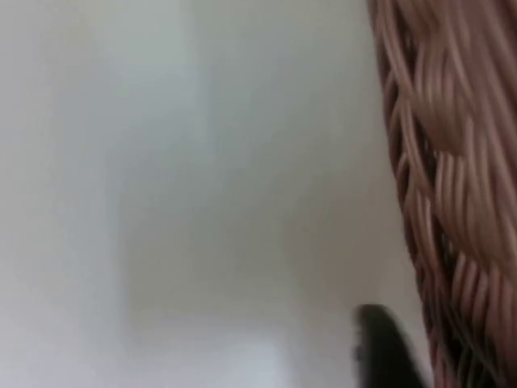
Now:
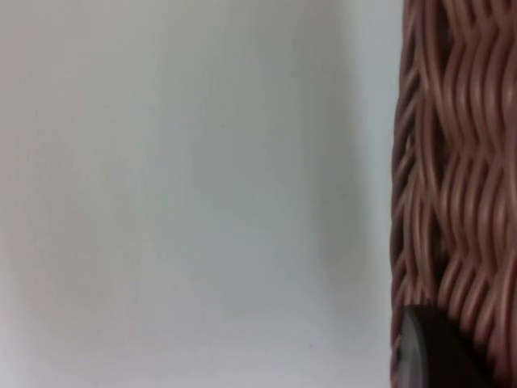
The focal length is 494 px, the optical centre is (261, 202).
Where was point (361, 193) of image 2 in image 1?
out of view
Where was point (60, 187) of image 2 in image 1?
[229, 183]
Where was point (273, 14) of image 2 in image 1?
out of view
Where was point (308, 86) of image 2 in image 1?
out of view
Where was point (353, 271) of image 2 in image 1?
out of view
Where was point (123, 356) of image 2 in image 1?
out of view
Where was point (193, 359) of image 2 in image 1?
out of view
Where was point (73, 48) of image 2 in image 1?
out of view
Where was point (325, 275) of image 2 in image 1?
out of view
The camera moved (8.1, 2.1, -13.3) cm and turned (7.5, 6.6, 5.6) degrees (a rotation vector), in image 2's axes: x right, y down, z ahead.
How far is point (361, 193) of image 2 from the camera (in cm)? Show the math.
In image 1: out of view, so can't triangulate
Depth ≈ 33.4 cm
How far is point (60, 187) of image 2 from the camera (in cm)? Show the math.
In image 1: (229, 183)
Lens distortion: small
Corrected for the turn = (229, 183) rotated by (-7.5, -6.6, -5.6) degrees = (172, 254)
Parallax in x = 172 − 60 = 112 px
Pixels from centre = 172 − 261 = -89 px
Depth = (focal length × move right − pixels from centre × move ahead) / parallax = (494 × 8.1 − (-89) × (-13.3)) / 112 = (4001.4 − 1183.7) / 112 = 2817.7 / 112 = 25.2 cm
